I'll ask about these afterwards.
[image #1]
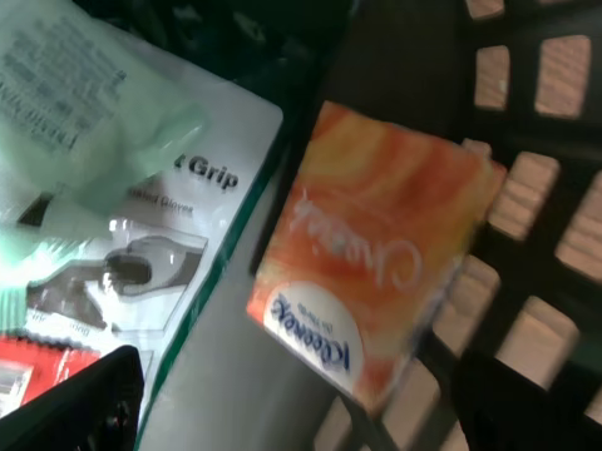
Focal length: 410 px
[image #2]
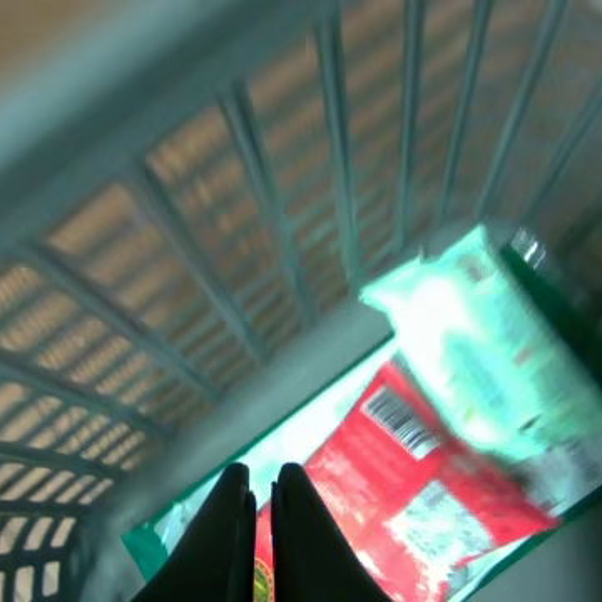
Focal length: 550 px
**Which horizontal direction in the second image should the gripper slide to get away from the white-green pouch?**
left

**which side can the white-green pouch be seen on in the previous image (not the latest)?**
left

